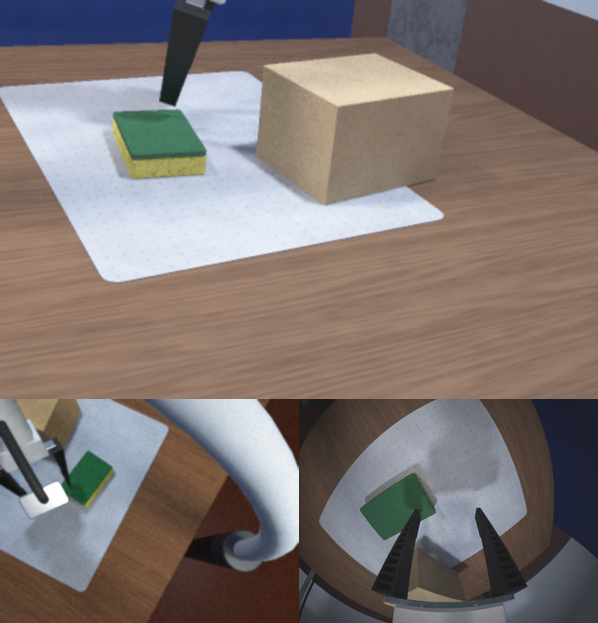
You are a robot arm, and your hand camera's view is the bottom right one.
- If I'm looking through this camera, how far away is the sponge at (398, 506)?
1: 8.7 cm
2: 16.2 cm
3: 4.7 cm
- 2: 16.2 cm
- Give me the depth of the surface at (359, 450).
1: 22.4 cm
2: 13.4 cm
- 2: 13.4 cm
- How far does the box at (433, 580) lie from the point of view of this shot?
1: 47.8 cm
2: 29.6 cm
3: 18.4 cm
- 3: 18.4 cm
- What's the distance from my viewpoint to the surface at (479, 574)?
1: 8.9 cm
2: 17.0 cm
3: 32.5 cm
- 3: 32.5 cm
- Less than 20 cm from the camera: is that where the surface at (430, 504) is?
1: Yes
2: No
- 1: Yes
